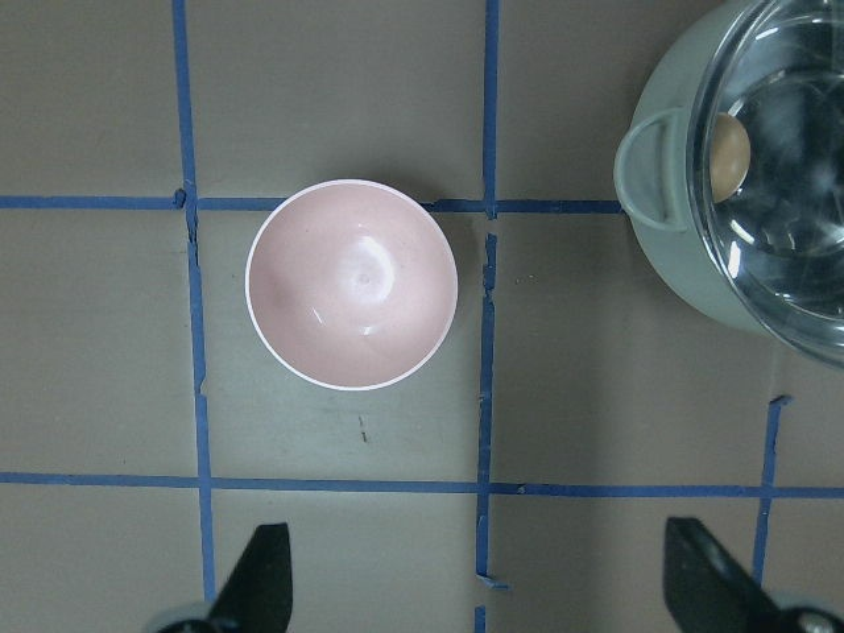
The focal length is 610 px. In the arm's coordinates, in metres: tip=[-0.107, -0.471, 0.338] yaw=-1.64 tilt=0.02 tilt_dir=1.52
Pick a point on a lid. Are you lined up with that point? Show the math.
Lid: at (774, 73)
Where the gripper would land: (451, 341)
Error right in the image ≈ 0.223 m
Error up in the image ≈ 0.189 m
Image right, in the arm's axes = (cos(yaw), sin(yaw)) = (cos(-1.64), sin(-1.64)) = (-0.069, -0.998)
Image up, in the arm's axes = (-sin(yaw), cos(yaw)) = (0.998, -0.069)
Move = error right × image right + error up × image up = 0.223 × (-0.069, -0.998) + 0.189 × (0.998, -0.069) = (0.173, -0.236) m
New position = tip + move = (-0.107, -0.471) + (0.173, -0.236) = (0.066, -0.707) m
Distance to move = √(0.173² + (-0.236)²) = 0.293 m
Lined up (within 0.02 m)? 0.293 ≥ 0.02, so no
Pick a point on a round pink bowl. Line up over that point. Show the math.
Round pink bowl: at (352, 273)
Where the gripper would land: (451, 341)
Error right in the image ≈ -0.077 m
Error up in the image ≈ 0.058 m
Image right, in the arm's axes = (cos(yaw), sin(yaw)) = (cos(-1.64), sin(-1.64)) = (-0.069, -0.998)
Image up, in the arm's axes = (-sin(yaw), cos(yaw)) = (0.998, -0.069)
Move = error right × image right + error up × image up = -0.077 × (-0.069, -0.998) + 0.058 × (0.998, -0.069) = (0.063, 0.073) m
New position = tip + move = (-0.107, -0.471) + (0.063, 0.073) = (-0.044, -0.398) m
Distance to move = √(0.063² + 0.073²) = 0.096 m
Lined up before moving (within 0.02 m)? 0.096 ≥ 0.02, so no
